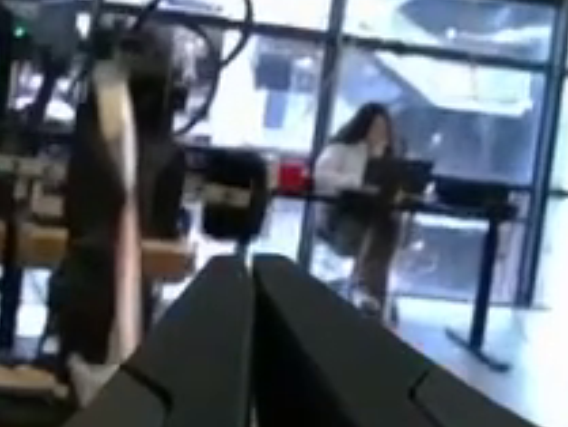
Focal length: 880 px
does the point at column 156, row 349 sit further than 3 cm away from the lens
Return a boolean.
true

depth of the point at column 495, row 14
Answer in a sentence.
The point at column 495, row 14 appears at a camera distance of 507.0 cm.

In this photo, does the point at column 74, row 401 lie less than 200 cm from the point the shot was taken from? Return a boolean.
true

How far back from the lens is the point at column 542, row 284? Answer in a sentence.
Measured from the camera, the point at column 542, row 284 is 530.7 cm away.

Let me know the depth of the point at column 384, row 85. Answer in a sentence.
From the viewpoint of this photo, the point at column 384, row 85 is 499.7 cm away.

